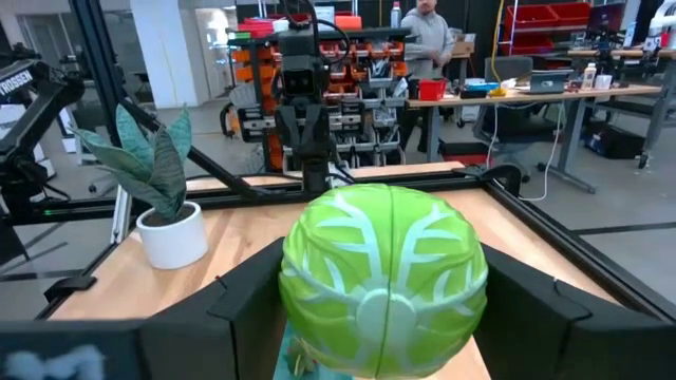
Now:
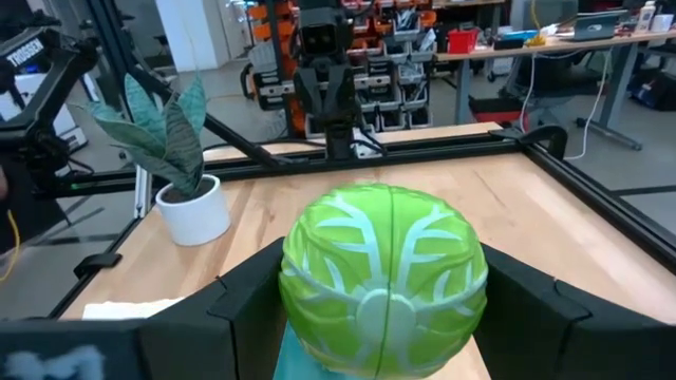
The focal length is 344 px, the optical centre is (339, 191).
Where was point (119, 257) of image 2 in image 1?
[94, 280]
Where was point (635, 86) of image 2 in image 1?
[587, 135]
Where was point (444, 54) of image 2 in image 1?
[415, 100]
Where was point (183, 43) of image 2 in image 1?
[165, 81]
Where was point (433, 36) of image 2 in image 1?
[405, 84]
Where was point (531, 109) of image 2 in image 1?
[497, 153]
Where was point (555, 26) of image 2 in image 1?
[513, 80]
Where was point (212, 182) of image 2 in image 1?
[193, 208]
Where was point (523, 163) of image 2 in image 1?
[483, 197]
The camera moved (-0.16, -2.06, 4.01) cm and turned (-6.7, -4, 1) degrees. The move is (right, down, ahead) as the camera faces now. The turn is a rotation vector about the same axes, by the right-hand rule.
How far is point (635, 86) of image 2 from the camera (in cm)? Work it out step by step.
Same point in image 1: (587, 135)
Lens distortion: small
Without the rotation = (587, 135) rotated by (6.7, 4, -1) degrees = (632, 83)
Disparity in x = 632 - 635 = -3 px, too small to triangulate
Depth by eye ~ 334.6 cm
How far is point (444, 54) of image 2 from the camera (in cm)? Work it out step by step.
Same point in image 1: (415, 100)
Lens distortion: small
Without the rotation = (415, 100) rotated by (6.7, 4, -1) degrees = (442, 52)
Disparity in x = 442 - 444 = -2 px, too small to triangulate
Depth by eye ~ 225.0 cm
